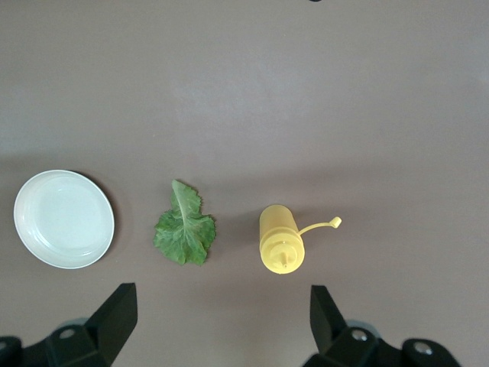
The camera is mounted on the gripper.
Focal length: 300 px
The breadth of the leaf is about 11 centimetres.
